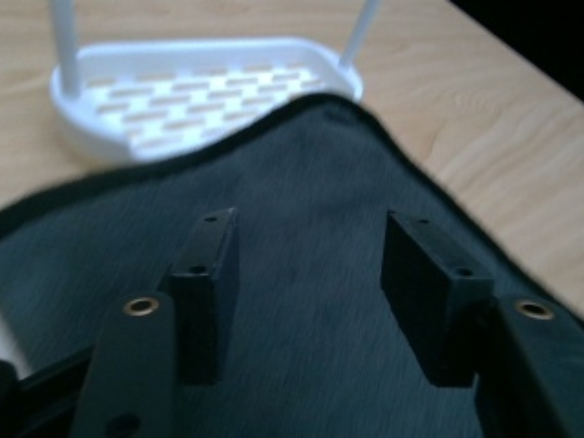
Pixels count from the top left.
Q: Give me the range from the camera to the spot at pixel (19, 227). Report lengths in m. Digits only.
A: 0.136
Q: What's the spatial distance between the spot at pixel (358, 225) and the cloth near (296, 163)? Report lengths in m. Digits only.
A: 0.042
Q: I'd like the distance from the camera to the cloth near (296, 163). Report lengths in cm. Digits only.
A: 19.4
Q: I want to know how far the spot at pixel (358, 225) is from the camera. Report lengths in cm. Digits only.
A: 18.9
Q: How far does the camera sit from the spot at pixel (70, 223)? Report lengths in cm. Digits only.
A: 14.2
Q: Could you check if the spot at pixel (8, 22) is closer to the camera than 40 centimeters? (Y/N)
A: Y
